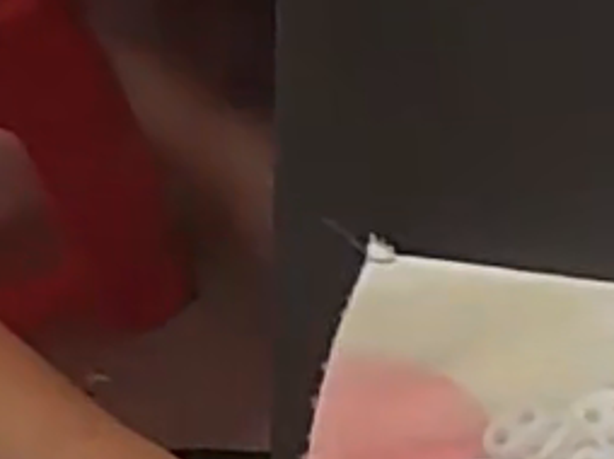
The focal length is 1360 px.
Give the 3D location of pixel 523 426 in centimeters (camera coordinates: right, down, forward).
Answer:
(6.5, 6.0, 41.7)

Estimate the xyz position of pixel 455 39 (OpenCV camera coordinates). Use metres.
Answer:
(0.057, -0.073, 0.547)

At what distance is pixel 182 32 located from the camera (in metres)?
1.462

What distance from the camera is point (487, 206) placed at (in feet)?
1.950

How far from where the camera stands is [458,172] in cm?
58.6

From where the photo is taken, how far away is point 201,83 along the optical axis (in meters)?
1.501

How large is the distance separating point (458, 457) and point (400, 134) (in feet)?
0.620

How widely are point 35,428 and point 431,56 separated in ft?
0.799

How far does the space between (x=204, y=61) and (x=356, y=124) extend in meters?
0.927

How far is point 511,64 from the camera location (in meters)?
0.551

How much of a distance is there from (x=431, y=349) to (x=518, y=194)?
0.539 ft

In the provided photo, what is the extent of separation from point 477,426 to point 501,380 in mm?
18

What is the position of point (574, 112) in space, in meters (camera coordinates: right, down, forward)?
(0.106, -0.046, 0.563)

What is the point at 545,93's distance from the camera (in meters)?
0.559

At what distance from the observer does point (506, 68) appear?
1.815 ft

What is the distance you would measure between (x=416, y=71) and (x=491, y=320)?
0.146m

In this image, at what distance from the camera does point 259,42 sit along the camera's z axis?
4.742 feet

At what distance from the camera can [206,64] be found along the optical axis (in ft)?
4.871
